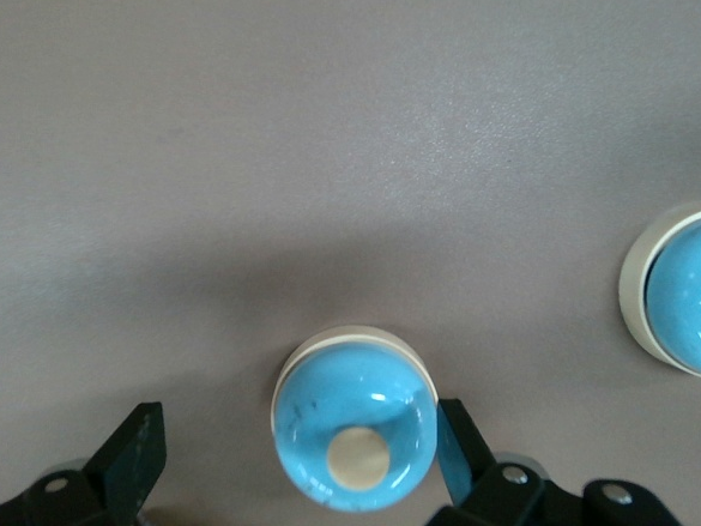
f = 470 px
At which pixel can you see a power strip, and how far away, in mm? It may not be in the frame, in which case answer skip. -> skip
How far left or right should I steer the arm to line up with the glossy blue domed bell at x=355, y=433? In mm, please. Tell me briefly. It may not be in the frame, in which case answer skip. -> Should be 18mm to the right.
